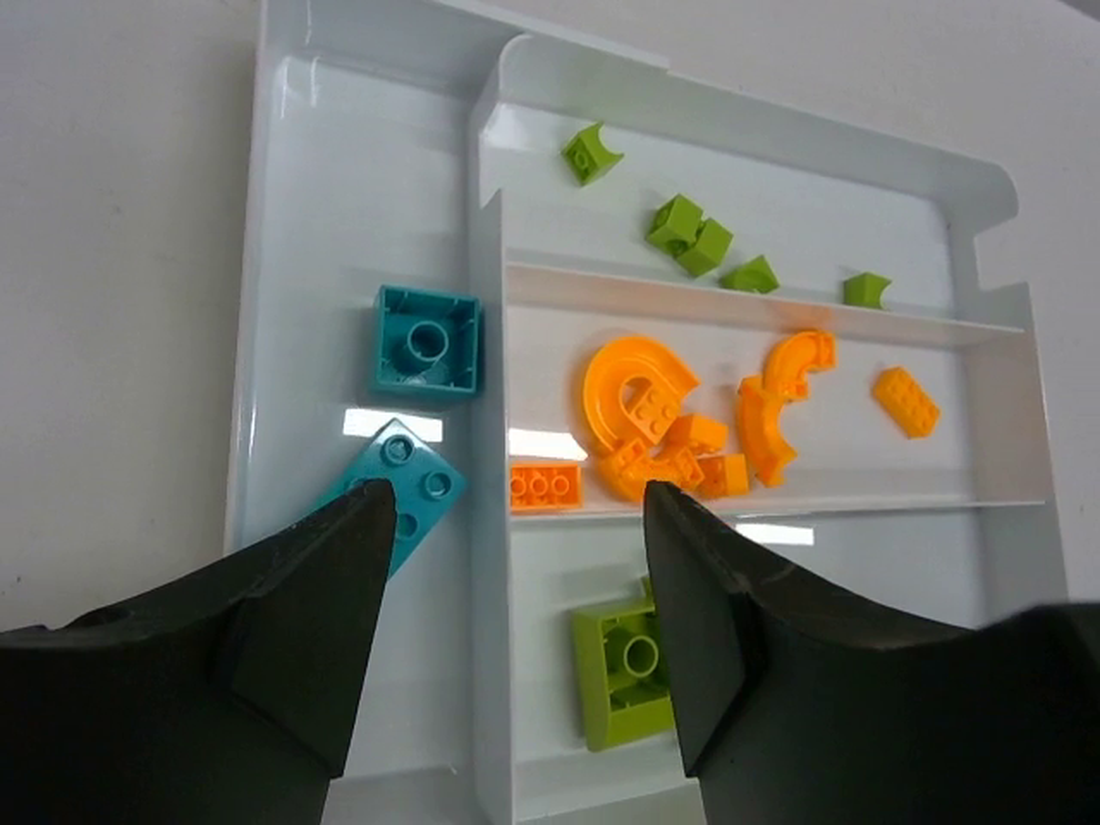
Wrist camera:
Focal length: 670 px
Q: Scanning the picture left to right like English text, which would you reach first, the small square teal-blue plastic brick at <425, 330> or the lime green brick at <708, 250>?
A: the small square teal-blue plastic brick
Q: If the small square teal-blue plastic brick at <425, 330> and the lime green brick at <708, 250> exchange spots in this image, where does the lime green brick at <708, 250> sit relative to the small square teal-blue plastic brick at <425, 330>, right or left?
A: left
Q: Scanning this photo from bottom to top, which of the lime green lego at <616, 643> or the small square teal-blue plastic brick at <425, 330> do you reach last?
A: the small square teal-blue plastic brick
